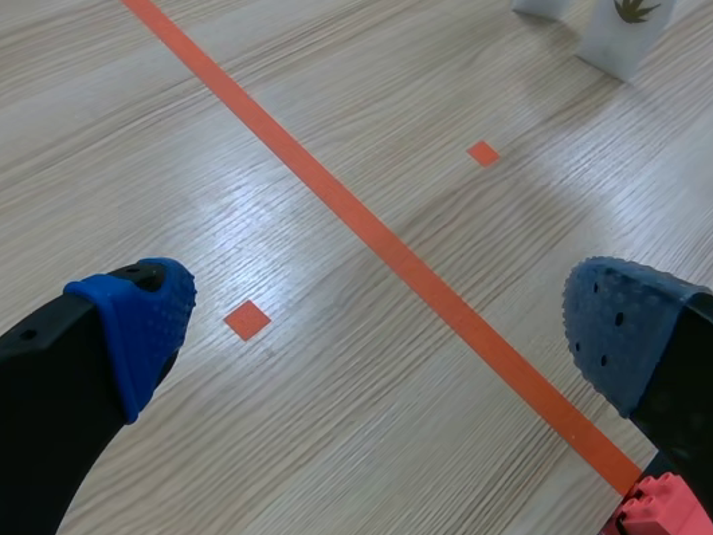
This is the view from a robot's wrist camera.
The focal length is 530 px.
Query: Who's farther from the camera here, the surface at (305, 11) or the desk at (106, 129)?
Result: the surface at (305, 11)
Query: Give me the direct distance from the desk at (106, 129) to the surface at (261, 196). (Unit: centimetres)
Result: 12.2 centimetres
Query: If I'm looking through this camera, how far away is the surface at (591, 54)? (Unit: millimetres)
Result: 454 millimetres
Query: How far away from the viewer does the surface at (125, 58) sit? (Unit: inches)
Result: 15.6 inches
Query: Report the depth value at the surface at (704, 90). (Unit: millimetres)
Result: 457 millimetres
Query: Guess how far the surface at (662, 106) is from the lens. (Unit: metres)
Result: 0.442 metres
